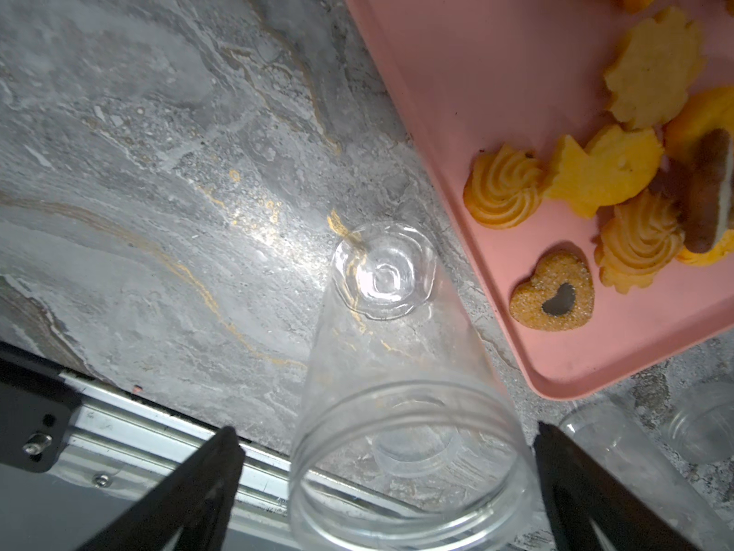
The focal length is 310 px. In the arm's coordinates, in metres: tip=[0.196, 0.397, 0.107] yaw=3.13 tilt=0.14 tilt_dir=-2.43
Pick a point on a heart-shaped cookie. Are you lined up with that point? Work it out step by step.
Heart-shaped cookie: at (552, 297)
Where the gripper would land: (377, 302)
Error right in the image ~ 0.102 m
Error up in the image ~ 0.002 m
Image right, in the arm's axes = (cos(yaw), sin(yaw)) = (cos(3.13), sin(3.13)) = (-1.000, 0.012)
Image up, in the arm's axes = (-sin(yaw), cos(yaw)) = (-0.012, -1.000)
Move = error right * image right + error up * image up = 0.102 * (-1.000, 0.012) + 0.002 * (-0.012, -1.000) = (-0.102, -0.001) m
Target = tip + move = (0.196, 0.397) + (-0.102, -0.001) = (0.094, 0.396) m
Length of the move = sqrt((-0.102)**2 + (-0.001)**2) = 0.102 m
Lined up (within 0.02 m)? 0.102 >= 0.02, so no
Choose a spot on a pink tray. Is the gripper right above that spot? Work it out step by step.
Pink tray: at (489, 71)
Where the gripper would land: (377, 302)
Error right in the image ~ 0.053 m
Error up in the image ~ 0.110 m
Image right, in the arm's axes = (cos(yaw), sin(yaw)) = (cos(3.13), sin(3.13)) = (-1.000, 0.012)
Image up, in the arm's axes = (-sin(yaw), cos(yaw)) = (-0.012, -1.000)
Move = error right * image right + error up * image up = 0.053 * (-1.000, 0.012) + 0.110 * (-0.012, -1.000) = (-0.054, -0.109) m
Target = tip + move = (0.196, 0.397) + (-0.054, -0.109) = (0.142, 0.288) m
Length of the move = sqrt((-0.054)**2 + (-0.109)**2) = 0.122 m
Lined up (within 0.02 m)? 0.122 >= 0.02, so no
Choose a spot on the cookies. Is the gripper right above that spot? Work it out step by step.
Cookies: at (631, 181)
Where the gripper would land: (377, 302)
Error right in the image ~ 0.122 m
Error up in the image ~ 0.065 m
Image right, in the arm's axes = (cos(yaw), sin(yaw)) = (cos(3.13), sin(3.13)) = (-1.000, 0.012)
Image up, in the arm's axes = (-sin(yaw), cos(yaw)) = (-0.012, -1.000)
Move = error right * image right + error up * image up = 0.122 * (-1.000, 0.012) + 0.065 * (-0.012, -1.000) = (-0.123, -0.064) m
Target = tip + move = (0.196, 0.397) + (-0.123, -0.064) = (0.073, 0.333) m
Length of the move = sqrt((-0.123)**2 + (-0.064)**2) = 0.139 m
Lined up (within 0.02 m)? 0.139 >= 0.02, so no
